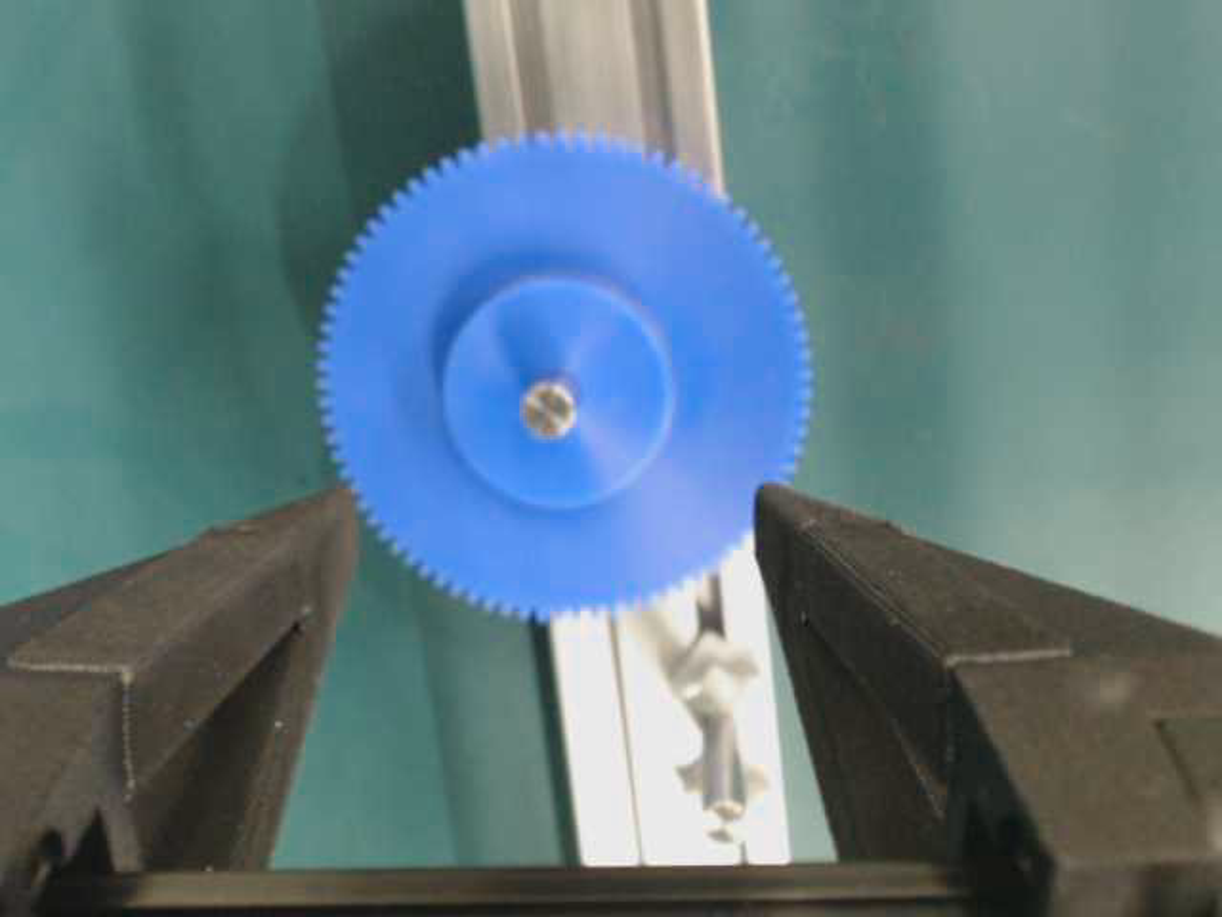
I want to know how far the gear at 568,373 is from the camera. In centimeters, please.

Estimated at 29.9cm.

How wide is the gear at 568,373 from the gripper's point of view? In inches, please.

Around 5.0in, I'd say.

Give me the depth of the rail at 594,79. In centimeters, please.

The depth is 31.8cm.

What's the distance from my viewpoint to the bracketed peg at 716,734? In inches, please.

About 13.7in from the camera.

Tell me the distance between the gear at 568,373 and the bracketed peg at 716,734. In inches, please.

Looks like 4.7in.

